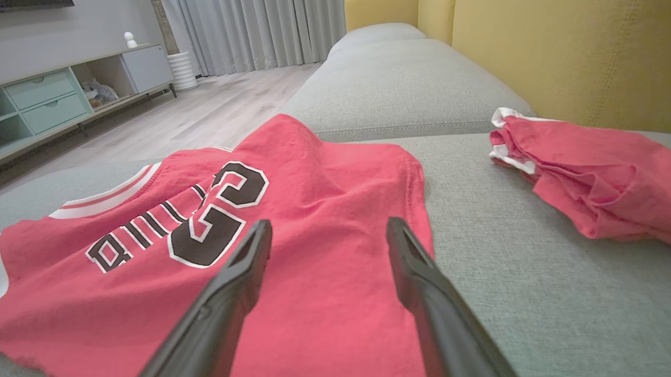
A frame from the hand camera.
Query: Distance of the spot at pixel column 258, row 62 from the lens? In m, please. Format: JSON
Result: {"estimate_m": 3.51}
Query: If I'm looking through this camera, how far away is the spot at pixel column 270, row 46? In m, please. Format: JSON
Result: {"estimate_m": 3.42}
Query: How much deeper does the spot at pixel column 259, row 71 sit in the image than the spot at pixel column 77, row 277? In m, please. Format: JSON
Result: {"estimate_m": 3.22}
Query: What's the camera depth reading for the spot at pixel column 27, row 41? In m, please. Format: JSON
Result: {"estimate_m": 1.80}
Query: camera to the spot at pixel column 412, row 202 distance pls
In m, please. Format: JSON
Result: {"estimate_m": 0.23}
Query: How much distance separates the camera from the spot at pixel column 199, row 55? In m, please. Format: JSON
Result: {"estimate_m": 3.54}
